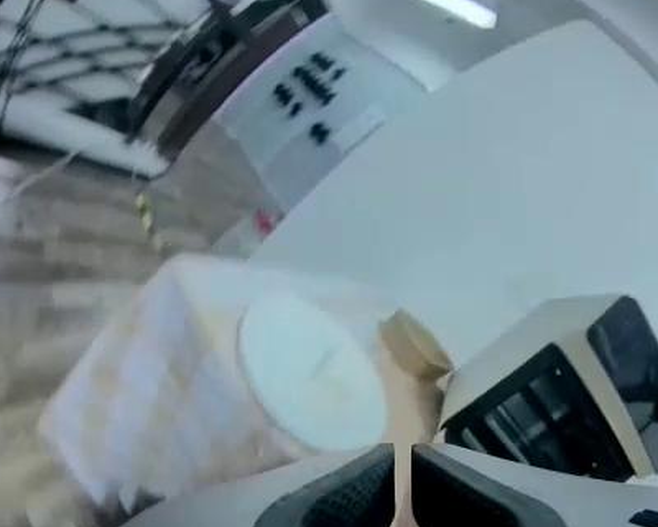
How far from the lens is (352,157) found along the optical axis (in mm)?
819

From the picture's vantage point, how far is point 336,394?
0.575 feet

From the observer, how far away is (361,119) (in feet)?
9.693

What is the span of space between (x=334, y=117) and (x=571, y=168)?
3.102 m

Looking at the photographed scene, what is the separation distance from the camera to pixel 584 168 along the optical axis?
0.483 meters

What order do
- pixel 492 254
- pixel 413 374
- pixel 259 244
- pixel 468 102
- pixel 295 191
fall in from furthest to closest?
pixel 295 191 > pixel 259 244 > pixel 468 102 > pixel 492 254 > pixel 413 374

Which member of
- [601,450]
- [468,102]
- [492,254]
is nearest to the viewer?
[601,450]

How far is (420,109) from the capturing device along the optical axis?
0.738 meters

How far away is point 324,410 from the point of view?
15.6cm

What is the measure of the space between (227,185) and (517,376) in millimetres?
2696

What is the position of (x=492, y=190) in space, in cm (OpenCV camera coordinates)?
(43.9, -22.8, 60.5)

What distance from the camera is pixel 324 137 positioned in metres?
3.138

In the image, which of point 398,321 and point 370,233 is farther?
point 370,233

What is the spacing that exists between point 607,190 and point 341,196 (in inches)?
32.25

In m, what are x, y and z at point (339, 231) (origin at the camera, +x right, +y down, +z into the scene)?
(0.032, -0.101, 0.803)

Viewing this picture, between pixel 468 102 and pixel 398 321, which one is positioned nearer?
pixel 398 321

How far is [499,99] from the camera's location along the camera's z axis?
625 mm

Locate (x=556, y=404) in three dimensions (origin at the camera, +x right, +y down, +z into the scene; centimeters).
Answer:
(22.3, 13.4, 15.2)

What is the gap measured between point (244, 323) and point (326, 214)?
0.694 metres

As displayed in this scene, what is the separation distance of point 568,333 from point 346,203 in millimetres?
714

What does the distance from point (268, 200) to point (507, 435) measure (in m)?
3.212

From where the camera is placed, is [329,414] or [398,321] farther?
[398,321]

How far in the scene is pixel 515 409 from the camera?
0.179 metres
